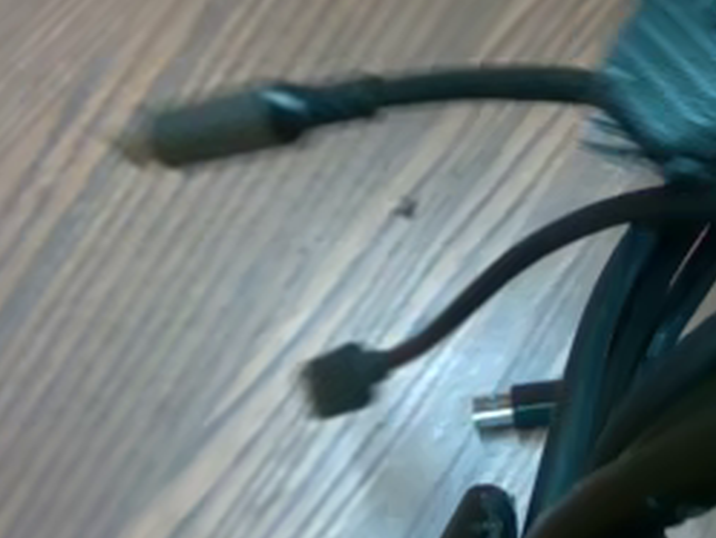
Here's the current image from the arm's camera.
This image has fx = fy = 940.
| 3D dist the spot at (455,50) to the spot at (27,110) | 15.7 centimeters |
| the spot at (455,50) range from camera | 34.8 centimeters |
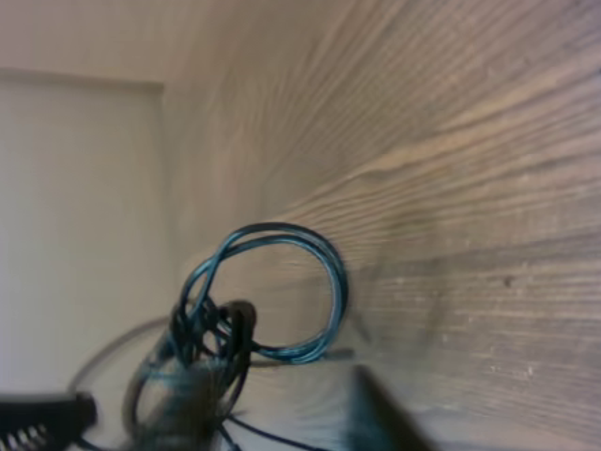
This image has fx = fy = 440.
| 3D dist the spot at (326,363) to the spot at (186,409) | 33.6 centimeters |
| the spot at (126,318) range from camera | 87.3 centimeters |
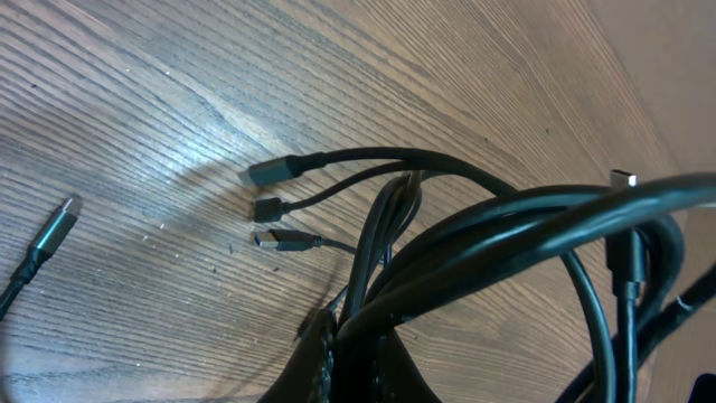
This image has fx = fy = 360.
| 3D dist the spot at (314,328) to the spot at (349,159) | 20.0 centimeters |
| the spot at (558,374) range from camera | 49.0 centimeters |
